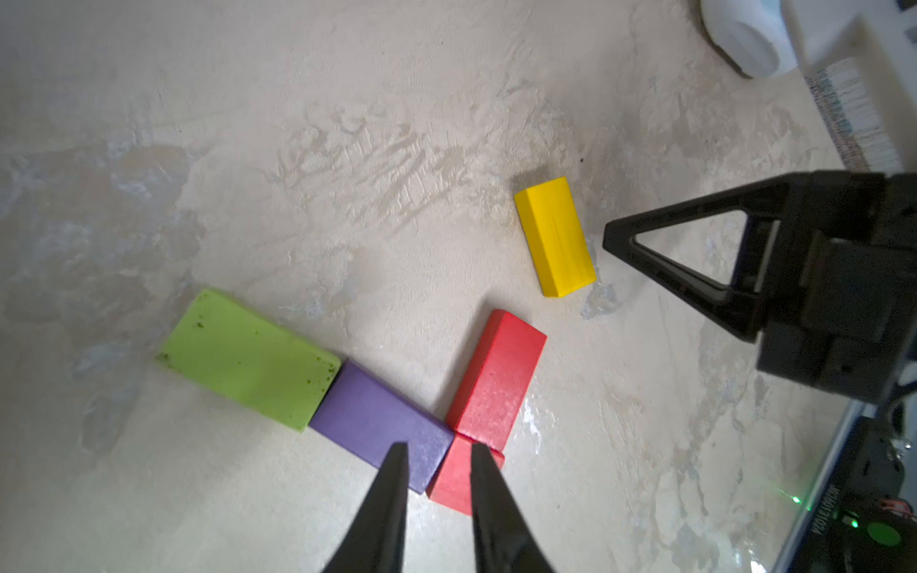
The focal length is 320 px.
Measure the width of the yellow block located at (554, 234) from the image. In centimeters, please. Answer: Around 3.4 cm, I'd say.
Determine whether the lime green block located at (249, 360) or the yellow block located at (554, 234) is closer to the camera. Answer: The lime green block is nearer.
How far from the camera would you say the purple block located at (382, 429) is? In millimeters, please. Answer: Approximately 142 mm.
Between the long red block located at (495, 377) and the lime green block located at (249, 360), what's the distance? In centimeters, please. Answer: 11.1 cm or so.
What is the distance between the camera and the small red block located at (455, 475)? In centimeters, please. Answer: Approximately 15.4 cm.
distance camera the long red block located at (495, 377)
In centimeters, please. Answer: It's about 16.4 cm away.
